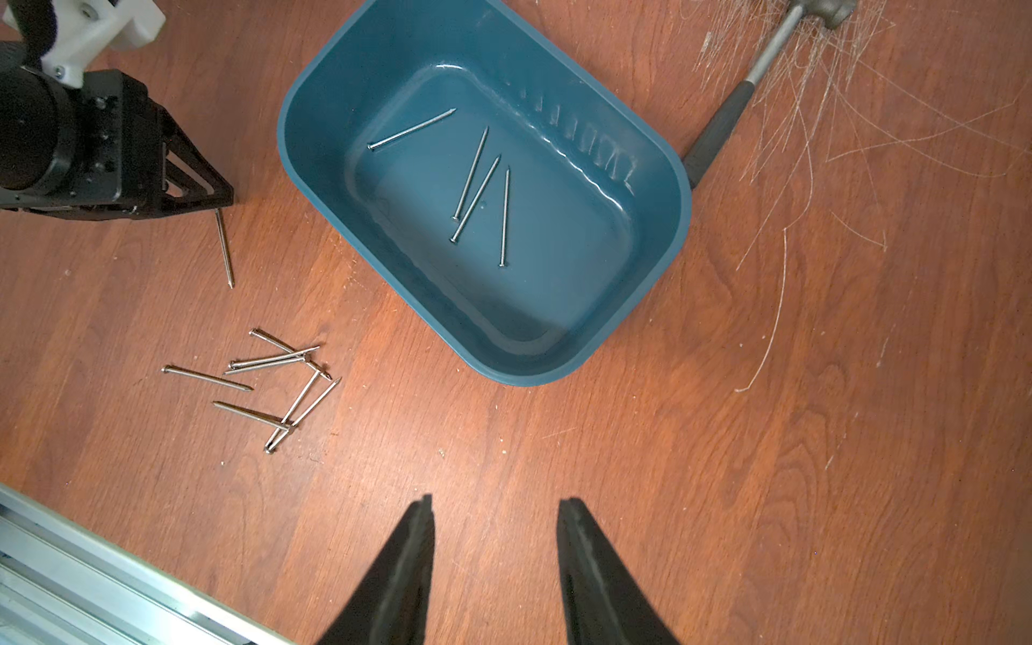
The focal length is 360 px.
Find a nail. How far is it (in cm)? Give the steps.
Location: (170, 368)
Edge pixels: (162, 368), (252, 388)
Size in pixels = sqrt((252 - 162)**2 + (388 - 368)**2) = 92 px
Real size ~ 7.5 cm
Distance from the camera = focal length * real size / size in pixels = 360 * 7.5 / 92 = 29.3 cm
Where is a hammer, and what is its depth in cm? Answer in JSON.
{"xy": [718, 124], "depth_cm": 25.6}
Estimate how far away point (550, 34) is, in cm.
28.2
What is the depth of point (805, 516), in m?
0.240
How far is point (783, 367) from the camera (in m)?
0.248
